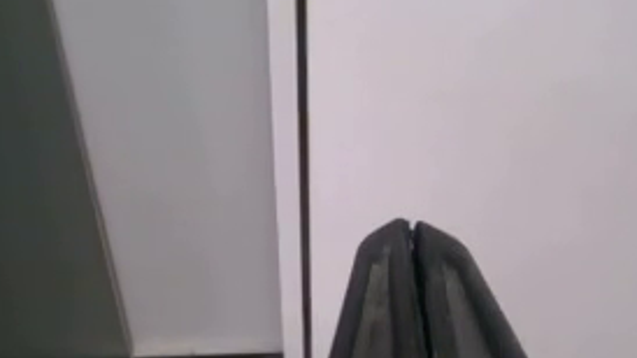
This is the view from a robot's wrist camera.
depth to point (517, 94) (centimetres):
32.9
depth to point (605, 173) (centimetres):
35.5
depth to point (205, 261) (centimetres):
79.8
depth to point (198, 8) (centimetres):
64.7
